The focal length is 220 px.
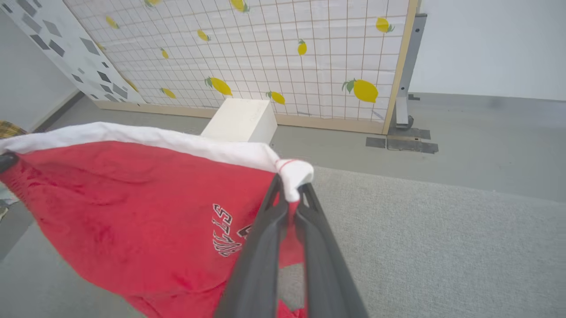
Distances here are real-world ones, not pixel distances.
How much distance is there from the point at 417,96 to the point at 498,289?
829mm

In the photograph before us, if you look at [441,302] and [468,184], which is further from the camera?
[468,184]

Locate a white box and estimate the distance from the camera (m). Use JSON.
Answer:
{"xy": [241, 122], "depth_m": 0.852}

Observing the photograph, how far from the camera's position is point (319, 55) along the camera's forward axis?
0.683 metres

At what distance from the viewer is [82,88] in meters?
1.302

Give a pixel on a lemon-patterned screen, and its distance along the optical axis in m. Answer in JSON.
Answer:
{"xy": [287, 57], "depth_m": 0.724}

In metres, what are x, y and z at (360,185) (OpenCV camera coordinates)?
(0.127, 0.046, 0.361)

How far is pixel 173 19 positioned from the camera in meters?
0.740

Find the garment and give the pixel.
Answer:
[133,198]

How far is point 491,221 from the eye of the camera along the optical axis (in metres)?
0.288

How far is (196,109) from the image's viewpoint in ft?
3.664

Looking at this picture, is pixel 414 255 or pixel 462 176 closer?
pixel 414 255

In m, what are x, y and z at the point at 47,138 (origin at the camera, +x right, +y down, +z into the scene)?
(-0.200, -0.016, 0.177)

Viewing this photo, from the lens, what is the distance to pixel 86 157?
17.5 cm

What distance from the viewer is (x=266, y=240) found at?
0.230ft

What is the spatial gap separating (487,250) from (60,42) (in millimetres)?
1692

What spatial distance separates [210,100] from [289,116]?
0.388 meters

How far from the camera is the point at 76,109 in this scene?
157.5 cm

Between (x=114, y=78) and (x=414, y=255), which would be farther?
(x=114, y=78)

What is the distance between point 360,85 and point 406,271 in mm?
599
